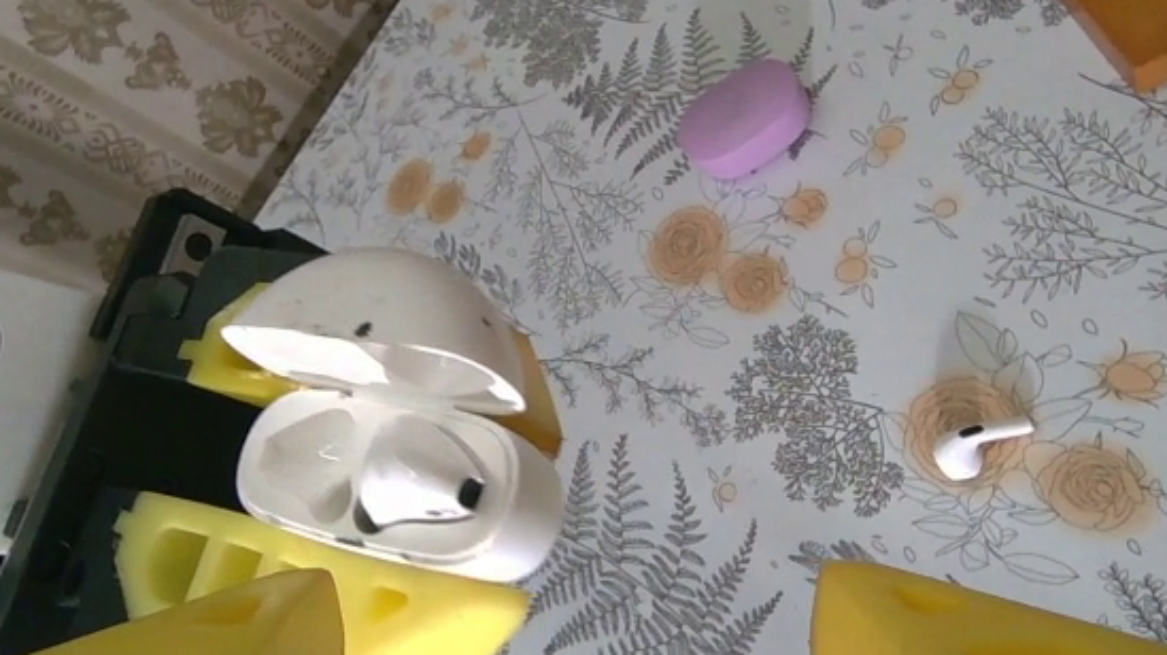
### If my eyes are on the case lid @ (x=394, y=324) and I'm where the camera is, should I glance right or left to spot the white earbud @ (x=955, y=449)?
right

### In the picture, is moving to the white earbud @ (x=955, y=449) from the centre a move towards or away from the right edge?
towards

